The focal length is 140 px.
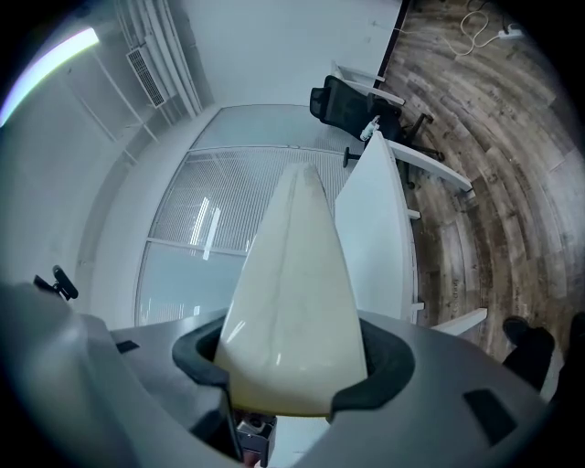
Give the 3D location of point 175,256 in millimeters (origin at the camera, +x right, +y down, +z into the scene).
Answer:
(-924, 145, 889)

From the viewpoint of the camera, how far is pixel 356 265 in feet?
1.822

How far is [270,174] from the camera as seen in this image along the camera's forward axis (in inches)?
44.04

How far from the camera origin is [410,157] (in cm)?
41.7

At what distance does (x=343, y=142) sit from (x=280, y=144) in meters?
0.675

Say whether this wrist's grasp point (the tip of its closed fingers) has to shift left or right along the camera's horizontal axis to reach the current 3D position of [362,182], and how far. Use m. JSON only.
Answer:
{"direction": "right", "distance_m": 0.309}

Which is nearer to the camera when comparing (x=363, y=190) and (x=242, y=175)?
(x=363, y=190)

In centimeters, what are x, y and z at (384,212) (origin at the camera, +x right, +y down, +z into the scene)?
(28.4, -7.9, 38.0)

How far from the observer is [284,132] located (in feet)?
4.182

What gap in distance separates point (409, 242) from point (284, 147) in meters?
1.333

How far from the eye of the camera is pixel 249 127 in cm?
130.7

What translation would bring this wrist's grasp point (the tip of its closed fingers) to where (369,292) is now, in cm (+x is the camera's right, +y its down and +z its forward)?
(27.2, 13.4, 31.7)

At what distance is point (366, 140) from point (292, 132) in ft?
2.534

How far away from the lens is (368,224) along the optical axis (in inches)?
18.90

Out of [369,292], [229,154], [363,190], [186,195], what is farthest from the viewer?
[229,154]

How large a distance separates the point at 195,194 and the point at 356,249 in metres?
1.336

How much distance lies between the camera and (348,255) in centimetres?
65.5

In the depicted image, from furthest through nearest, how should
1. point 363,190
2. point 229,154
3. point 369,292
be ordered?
point 229,154, point 363,190, point 369,292

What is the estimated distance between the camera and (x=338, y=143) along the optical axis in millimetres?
1248

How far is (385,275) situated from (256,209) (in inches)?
36.38

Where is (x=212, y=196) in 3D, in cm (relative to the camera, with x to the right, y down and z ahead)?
(-68.8, -35.0, 105.1)

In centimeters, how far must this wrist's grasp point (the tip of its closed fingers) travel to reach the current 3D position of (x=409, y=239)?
37.5

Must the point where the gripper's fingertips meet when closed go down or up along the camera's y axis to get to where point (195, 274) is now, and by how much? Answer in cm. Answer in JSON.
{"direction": "down", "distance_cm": 21.3}

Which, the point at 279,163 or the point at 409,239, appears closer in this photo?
the point at 409,239

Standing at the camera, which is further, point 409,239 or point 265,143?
point 265,143

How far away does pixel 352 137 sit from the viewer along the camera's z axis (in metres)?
1.285

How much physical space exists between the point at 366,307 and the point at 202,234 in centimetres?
113.1
